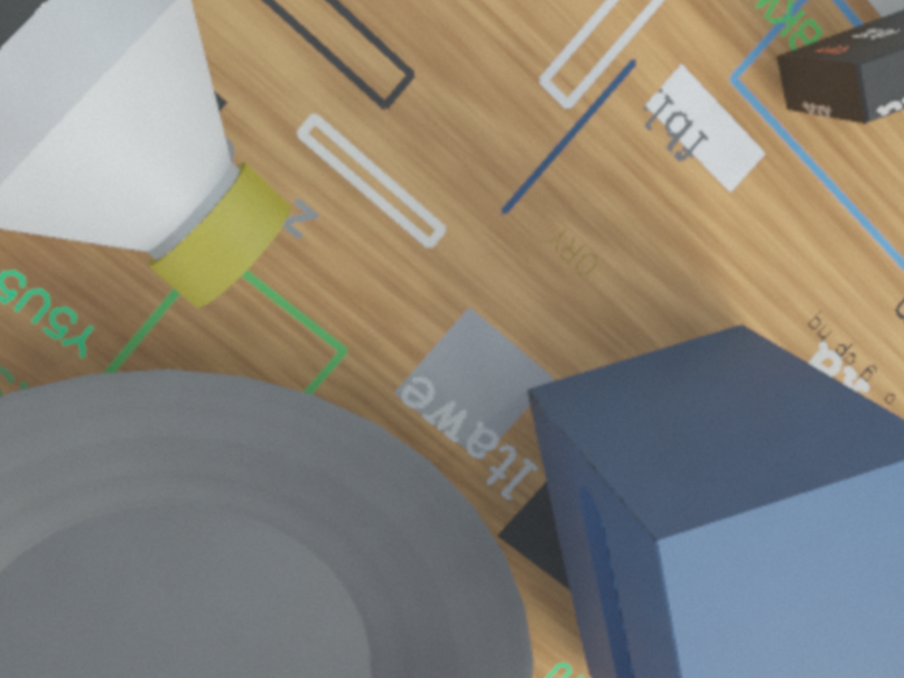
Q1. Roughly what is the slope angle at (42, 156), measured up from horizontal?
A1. Approx. 34 degrees

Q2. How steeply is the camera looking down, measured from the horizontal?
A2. Approx. 69 degrees

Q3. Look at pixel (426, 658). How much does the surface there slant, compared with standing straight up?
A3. Approx. 66 degrees

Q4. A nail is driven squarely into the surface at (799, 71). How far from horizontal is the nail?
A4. Approx. 0 degrees

